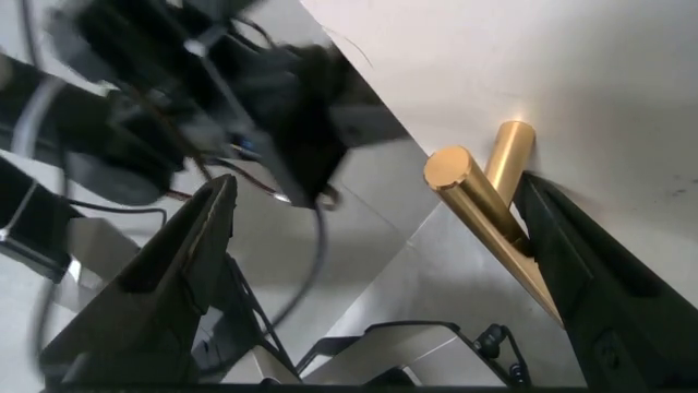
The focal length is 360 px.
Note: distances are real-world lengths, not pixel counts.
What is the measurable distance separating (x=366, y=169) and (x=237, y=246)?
0.296m

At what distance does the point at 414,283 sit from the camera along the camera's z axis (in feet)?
2.876

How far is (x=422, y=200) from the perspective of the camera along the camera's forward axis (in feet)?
2.688

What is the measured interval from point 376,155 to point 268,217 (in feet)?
0.794

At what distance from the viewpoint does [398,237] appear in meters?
0.861

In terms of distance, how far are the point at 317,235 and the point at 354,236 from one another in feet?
0.295

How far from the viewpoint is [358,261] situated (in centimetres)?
85.1

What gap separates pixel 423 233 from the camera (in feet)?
2.904

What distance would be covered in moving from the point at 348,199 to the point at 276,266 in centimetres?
21.3

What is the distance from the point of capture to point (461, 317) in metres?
0.784

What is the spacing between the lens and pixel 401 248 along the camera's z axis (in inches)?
34.95

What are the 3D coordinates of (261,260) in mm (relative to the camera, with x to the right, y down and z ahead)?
(-181, 133, 740)

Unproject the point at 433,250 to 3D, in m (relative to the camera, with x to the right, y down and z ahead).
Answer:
(0.210, 0.136, 0.895)

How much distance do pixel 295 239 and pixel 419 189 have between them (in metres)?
0.292

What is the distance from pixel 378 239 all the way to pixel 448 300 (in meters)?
0.210

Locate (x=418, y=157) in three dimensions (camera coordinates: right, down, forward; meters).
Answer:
(0.144, -0.079, 0.747)

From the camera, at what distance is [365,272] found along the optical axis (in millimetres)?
878

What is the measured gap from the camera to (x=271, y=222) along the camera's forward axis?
2.293ft
